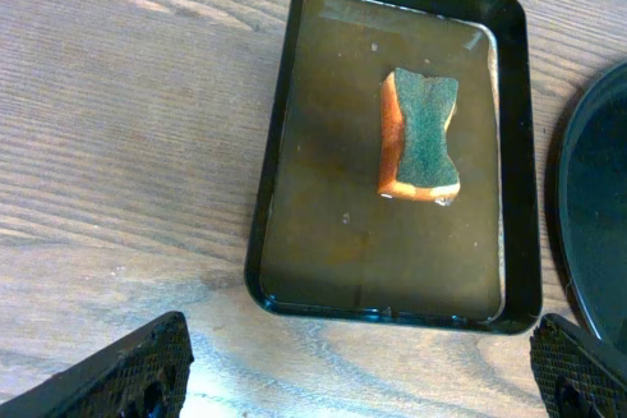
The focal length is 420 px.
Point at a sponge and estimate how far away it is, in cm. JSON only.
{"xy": [416, 168], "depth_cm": 28.0}
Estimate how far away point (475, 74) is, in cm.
35.0
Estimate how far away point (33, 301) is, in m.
0.24
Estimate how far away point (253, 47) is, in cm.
31.8
